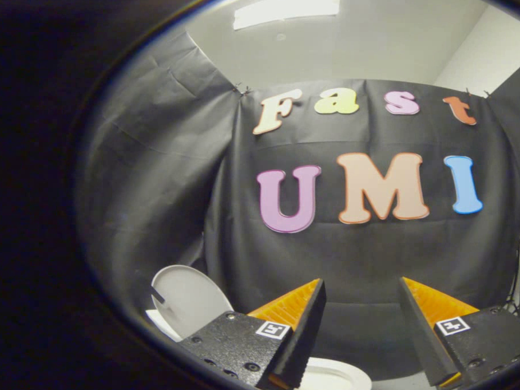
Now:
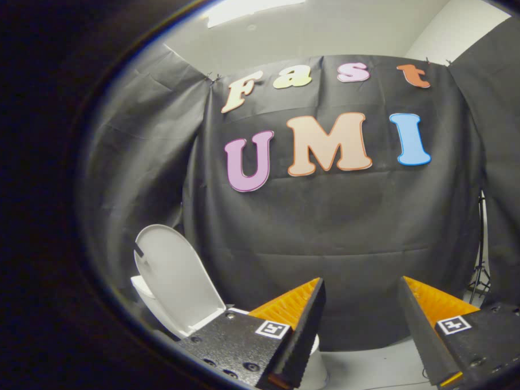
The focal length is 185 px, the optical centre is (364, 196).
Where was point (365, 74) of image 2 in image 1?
[414, 107]
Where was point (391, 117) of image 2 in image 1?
[446, 159]
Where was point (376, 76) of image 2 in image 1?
[425, 109]
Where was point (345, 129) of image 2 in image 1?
[402, 173]
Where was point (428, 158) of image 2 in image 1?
[480, 205]
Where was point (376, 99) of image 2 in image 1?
[429, 138]
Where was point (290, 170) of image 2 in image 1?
[342, 217]
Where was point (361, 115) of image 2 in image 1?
[418, 157]
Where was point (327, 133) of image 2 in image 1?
[383, 176]
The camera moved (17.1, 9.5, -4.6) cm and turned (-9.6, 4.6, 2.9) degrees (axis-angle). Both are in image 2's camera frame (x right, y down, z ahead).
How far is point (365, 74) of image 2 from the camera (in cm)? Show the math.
In image 1: (414, 107)
Lens distortion: too large to triangulate
Estimated depth ≈ 82.8 cm
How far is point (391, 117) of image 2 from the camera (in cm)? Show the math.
In image 1: (446, 159)
Lens distortion: too large to triangulate
Estimated depth ≈ 80.5 cm
